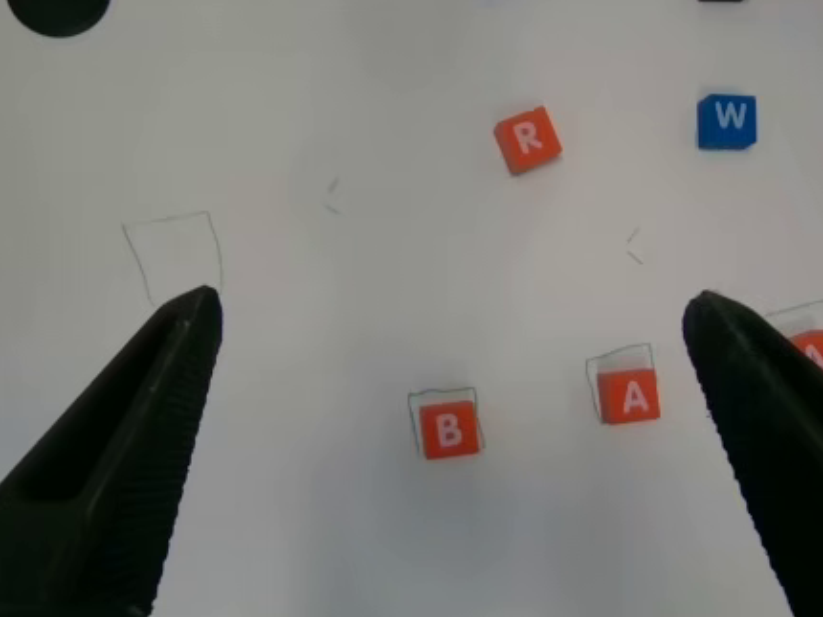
Side to side, the width of the block located at (529, 142) is about 1.3 inches.
The distance between the camera and the block located at (529, 142) comes out to 14.1 inches.
